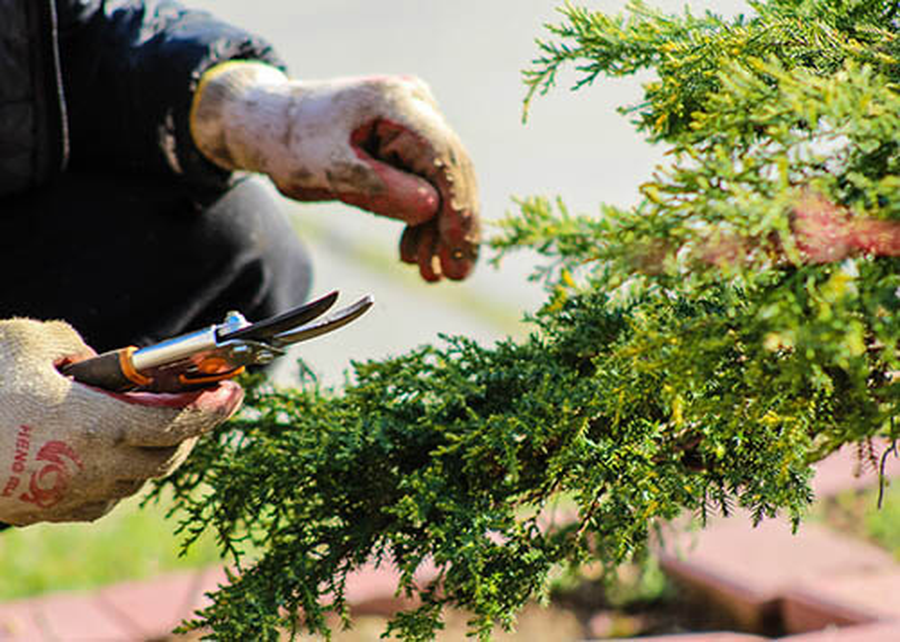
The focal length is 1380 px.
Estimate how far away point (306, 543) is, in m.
0.688
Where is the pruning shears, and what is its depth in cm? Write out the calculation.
Position in the image: (213, 349)
Endpoints: (62, 371), (371, 303)
Size in the image = √((371 - 62)² + (371 - 303)²) = 316 px
Actual size ≈ 15.3 cm
Depth = focal length × actual size / size in the image = 1380 × 15.3 / 316 = 66.8 cm
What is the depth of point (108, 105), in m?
0.957
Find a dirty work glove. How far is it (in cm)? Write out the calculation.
Position in the image: (350, 151)
Endpoints: (202, 83), (476, 213)
Size in the image = √((476 - 202)² + (213 - 83)²) = 303 px
Actual size ≈ 18.3 cm
Depth = focal length × actual size / size in the image = 1380 × 18.3 / 303 = 83.3 cm
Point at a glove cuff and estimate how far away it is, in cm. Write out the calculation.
Position in the image: (227, 110)
Endpoints: (211, 160), (245, 62)
Size in the image = √((245 - 211)² + (160 - 62)²) = 104 px
Actual size ≈ 6.7 cm
Depth = focal length × actual size / size in the image = 1380 × 6.7 / 104 = 88.9 cm
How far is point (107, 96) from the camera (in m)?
0.957
